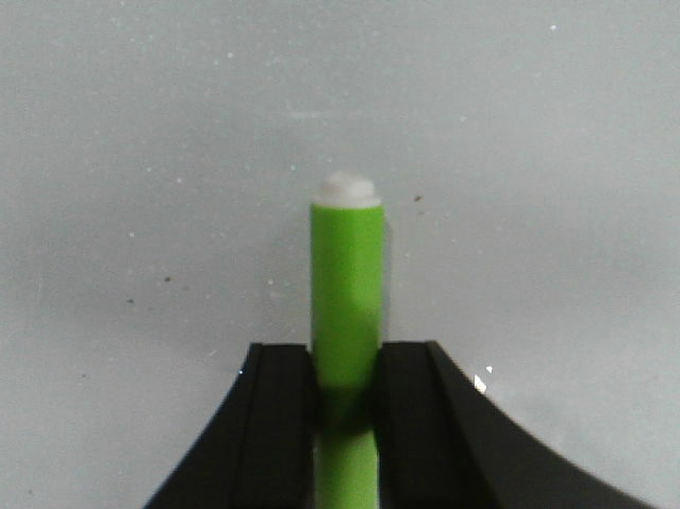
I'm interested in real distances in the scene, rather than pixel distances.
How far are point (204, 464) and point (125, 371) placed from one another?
59mm

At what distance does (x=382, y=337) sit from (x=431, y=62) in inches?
2.42

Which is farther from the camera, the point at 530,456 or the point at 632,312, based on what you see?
the point at 632,312

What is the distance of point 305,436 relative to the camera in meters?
0.09

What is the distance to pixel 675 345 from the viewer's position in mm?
120

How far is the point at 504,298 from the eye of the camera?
0.12 metres

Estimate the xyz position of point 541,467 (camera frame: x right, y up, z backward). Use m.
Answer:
(0.028, -0.030, -0.074)

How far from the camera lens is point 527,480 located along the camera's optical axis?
0.235ft

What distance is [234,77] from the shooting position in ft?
0.36

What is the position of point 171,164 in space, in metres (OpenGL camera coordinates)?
(-0.037, 0.020, -0.116)

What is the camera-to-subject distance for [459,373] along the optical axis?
0.319 ft

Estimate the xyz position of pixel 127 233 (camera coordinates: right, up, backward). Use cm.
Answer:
(-4.9, 0.5, -12.0)

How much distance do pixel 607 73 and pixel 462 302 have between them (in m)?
0.06

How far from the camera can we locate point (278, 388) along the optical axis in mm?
95

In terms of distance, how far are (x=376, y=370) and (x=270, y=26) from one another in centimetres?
7.5

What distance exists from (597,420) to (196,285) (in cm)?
9.8

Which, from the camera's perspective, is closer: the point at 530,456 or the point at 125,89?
the point at 530,456

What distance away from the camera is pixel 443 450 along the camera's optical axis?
0.08 metres

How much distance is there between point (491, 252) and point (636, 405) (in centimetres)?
5.0

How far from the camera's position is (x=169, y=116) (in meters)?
0.11

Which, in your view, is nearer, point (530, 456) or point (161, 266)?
point (530, 456)
